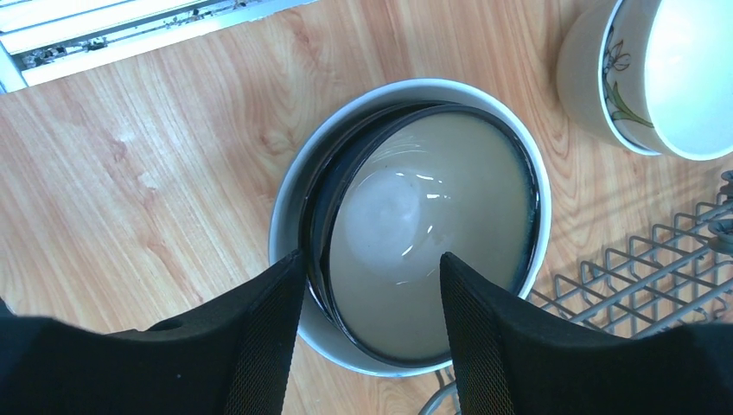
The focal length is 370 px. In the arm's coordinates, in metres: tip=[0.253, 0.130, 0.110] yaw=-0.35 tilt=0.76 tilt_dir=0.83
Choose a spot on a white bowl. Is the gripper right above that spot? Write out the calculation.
White bowl: at (319, 332)
Spot straight below the gripper: (320, 212)
Gap right in the image: about -0.015 m
Gap up in the image: about -0.046 m
Image right, in the arm's axes = (cos(yaw), sin(yaw)) = (cos(-0.35), sin(-0.35)) = (0.939, -0.343)
Image up, in the arm's axes = (-sin(yaw), cos(yaw)) = (0.343, 0.939)
Move = gap right * image right + gap up * image up = -0.015 * (0.939, -0.343) + (-0.046) * (0.343, 0.939) = (-0.030, -0.038) m
Target = tip + move = (0.253, 0.130) + (-0.030, -0.038) = (0.223, 0.092) m
Distance to move = sqrt((-0.030)^2 + (-0.038)^2) = 0.048 m
Lined up (within 0.02 m)? 0.048 >= 0.02, so no
